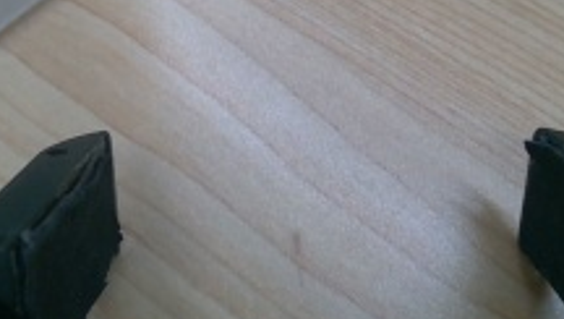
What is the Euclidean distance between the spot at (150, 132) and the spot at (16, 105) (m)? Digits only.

0.029

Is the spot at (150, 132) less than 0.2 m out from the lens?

yes

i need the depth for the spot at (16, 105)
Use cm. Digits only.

11.7

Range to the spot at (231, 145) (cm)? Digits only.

11.4

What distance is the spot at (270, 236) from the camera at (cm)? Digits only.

10.5

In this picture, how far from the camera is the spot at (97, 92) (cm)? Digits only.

11.8

